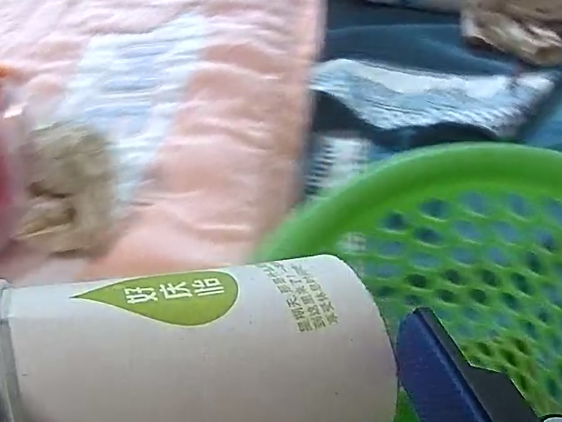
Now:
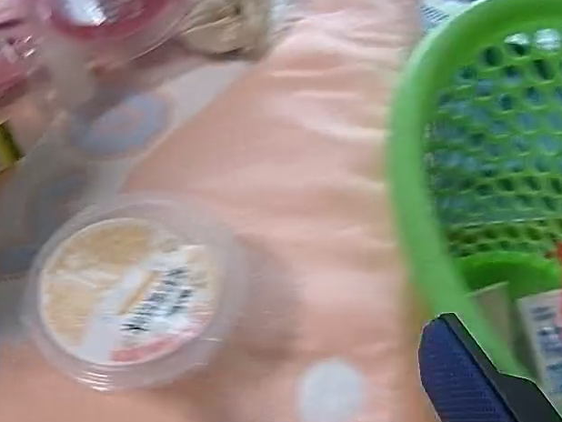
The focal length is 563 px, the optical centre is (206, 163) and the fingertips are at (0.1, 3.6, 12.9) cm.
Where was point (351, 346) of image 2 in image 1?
out of view
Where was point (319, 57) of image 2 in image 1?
[157, 262]
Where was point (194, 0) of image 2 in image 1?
[23, 206]
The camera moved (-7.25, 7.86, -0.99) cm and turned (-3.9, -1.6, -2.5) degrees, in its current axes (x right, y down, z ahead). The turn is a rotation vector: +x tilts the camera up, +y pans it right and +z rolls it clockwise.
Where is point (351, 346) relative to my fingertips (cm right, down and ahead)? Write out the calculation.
In image 1: out of view, so can't triangulate
Depth ≈ 17.0 cm
Right of the camera ≈ 4.7 cm
Down from the camera ≈ 5.9 cm
From the fingertips = (right, down, depth) - fingertips = (4.7, 5.9, 17.0) - (0.1, 3.6, 12.9) = (4.6, 2.3, 4.1) cm
Would closing now pinch that exact spot? no
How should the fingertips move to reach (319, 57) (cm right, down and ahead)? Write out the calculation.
In image 1: (157, 262)
Lens distortion: small
Corrected for the turn = (157, 262) rotated by (3.9, 1.6, 2.5) degrees = (170, 221)
Shift in y = 221 - 57 = 164 px
Pixels from centre = 221 - 163 = 58 px
Depth = (focal length * move down - pixels from centre * move ahead) / shift = (563 * 7.86 - 58 * (-0.99)) / 164 = (4425.18 - (-57.42)) / 164 = 4482.6 / 164 = 27.3 cm
Right of the camera ≈ 5.6 cm
Down from the camera ≈ -5.3 cm
From the fingertips = (right, down, depth) - fingertips = (5.6, -5.3, 27.3) - (0.1, 3.6, 12.9) = (5.5, -8.9, 14.4) cm
Would closing now pinch that exact spot? no
